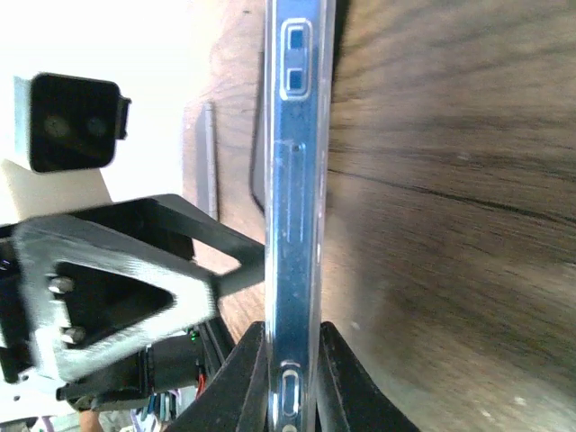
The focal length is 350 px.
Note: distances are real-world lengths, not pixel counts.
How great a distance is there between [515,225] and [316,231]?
0.183ft

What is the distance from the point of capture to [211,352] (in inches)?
15.76

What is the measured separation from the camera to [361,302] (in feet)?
0.49

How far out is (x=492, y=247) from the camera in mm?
94

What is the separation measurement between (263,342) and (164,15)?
0.69 m

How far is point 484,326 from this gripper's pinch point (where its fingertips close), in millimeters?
54

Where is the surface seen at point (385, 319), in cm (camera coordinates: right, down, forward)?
(3.8, 4.0, 13.5)

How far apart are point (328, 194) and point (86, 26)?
2.026 ft

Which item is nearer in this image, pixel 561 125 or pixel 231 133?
pixel 561 125

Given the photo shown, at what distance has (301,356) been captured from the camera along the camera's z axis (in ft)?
0.24

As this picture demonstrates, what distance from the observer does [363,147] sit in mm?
145

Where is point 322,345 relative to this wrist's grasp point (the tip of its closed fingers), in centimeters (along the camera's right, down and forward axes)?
(0.6, -0.6, -1.7)

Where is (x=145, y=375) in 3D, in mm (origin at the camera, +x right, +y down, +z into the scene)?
(-161, 182, 397)

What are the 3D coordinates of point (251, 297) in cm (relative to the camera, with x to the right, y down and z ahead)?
(-2.8, 6.6, 28.6)

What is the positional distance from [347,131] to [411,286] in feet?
0.24

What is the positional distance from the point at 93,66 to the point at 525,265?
2.269ft

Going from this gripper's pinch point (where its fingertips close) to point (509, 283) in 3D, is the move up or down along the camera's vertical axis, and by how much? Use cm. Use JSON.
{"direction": "up", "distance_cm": 1.7}

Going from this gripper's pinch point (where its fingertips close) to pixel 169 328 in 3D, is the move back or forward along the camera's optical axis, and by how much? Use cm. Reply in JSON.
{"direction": "forward", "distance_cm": 3.2}

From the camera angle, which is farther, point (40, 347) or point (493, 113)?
point (40, 347)

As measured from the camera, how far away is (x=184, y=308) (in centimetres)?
12.4

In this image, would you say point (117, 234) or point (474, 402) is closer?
point (474, 402)

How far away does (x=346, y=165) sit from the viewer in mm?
156

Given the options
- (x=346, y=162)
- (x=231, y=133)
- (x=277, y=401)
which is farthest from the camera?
(x=231, y=133)

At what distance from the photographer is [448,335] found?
0.354 ft

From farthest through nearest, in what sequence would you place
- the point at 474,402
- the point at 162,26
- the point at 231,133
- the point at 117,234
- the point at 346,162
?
the point at 162,26 → the point at 231,133 → the point at 346,162 → the point at 117,234 → the point at 474,402

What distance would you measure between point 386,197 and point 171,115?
608mm

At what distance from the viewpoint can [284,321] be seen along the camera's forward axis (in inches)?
2.83
